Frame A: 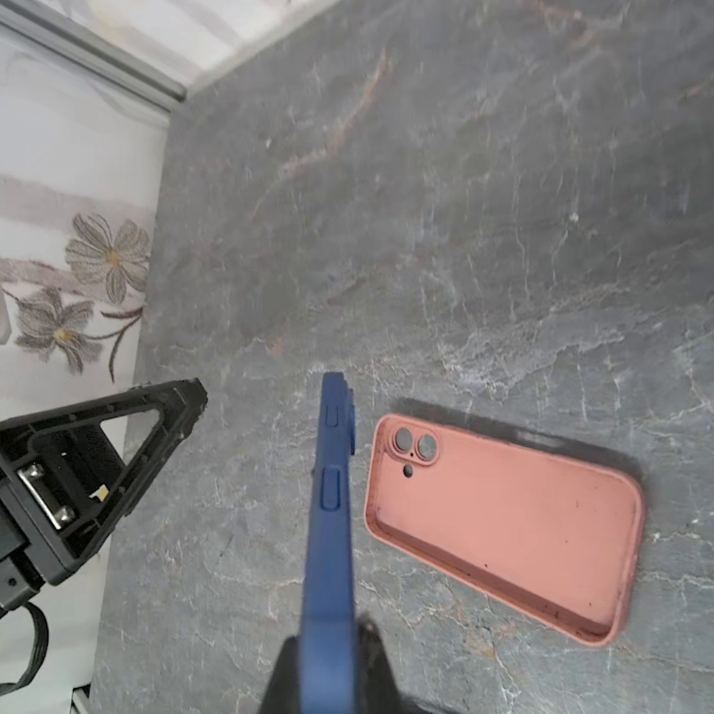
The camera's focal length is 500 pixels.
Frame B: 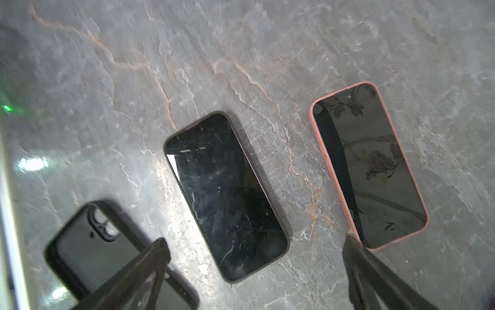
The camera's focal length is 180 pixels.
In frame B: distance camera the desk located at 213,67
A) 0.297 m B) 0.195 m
B) 0.195 m
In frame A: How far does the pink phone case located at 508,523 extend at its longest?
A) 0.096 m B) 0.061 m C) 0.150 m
C) 0.150 m
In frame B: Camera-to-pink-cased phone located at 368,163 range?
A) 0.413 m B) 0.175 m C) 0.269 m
B) 0.175 m
